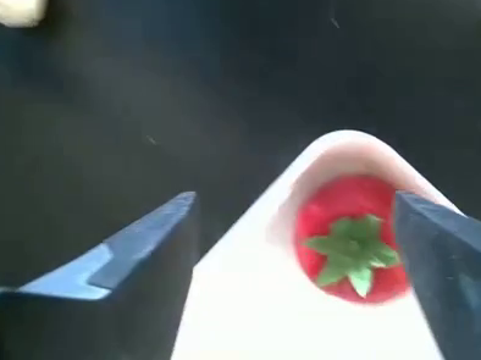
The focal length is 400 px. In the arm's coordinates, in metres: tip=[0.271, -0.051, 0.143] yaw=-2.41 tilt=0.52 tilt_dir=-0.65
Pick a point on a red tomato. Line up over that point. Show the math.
Red tomato: at (353, 241)
Where the gripper would land: (307, 204)
Offset right in the image ≈ 0.021 m
Offset up in the image ≈ -0.017 m
Image right, in the arm's axes = (cos(yaw), sin(yaw)) = (cos(-2.41), sin(-2.41)) = (-0.744, -0.668)
Image up, in the arm's axes = (-sin(yaw), cos(yaw)) = (0.668, -0.744)
Move = offset right × image right + offset up × image up = 0.021 × (-0.744, -0.668) + (-0.017) × (0.668, -0.744) = (-0.027, -0.001) m
Goal = tip + move = (0.271, -0.051) + (-0.027, -0.001) = (0.244, -0.052) m
Length of the move = √((-0.027)² + (-0.001)²) = 0.027 m
Lined up already (within 0.02 m)? 0.027 ≥ 0.02, so no
